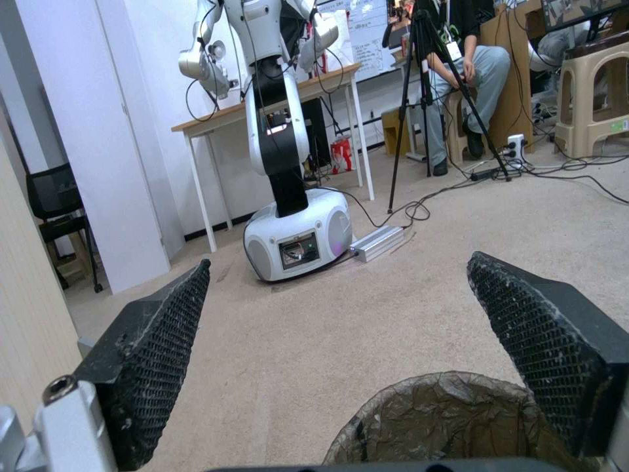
[request] Estimate the depth separation of the point at (479,145) relative to the point at (596,179). Roughly is fine. Don't use digits.
[reply] three feet
[request] From the camera's viewpoint, is the point at (469,113) closer in than the point at (293,65)? Answer yes or no.
[reply] no
[request] How far is the point at (442,202) from where the picture was taken? Roughly is fine. Don't use digits.
[reply] six feet
[request] Need the closer of the point at (597,133) and the point at (225,182) to the camera.
[reply] the point at (597,133)
